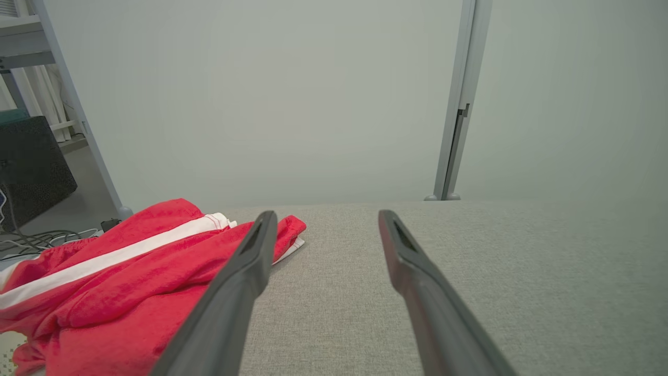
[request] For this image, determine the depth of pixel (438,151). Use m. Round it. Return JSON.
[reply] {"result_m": 0.72}
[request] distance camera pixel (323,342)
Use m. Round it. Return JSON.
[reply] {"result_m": 0.23}
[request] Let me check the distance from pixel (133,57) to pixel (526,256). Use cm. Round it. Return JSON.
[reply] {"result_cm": 87}
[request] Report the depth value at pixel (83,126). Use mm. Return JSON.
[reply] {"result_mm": 656}
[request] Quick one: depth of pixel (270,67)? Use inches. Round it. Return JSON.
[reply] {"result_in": 24}
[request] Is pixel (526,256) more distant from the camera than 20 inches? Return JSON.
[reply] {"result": false}
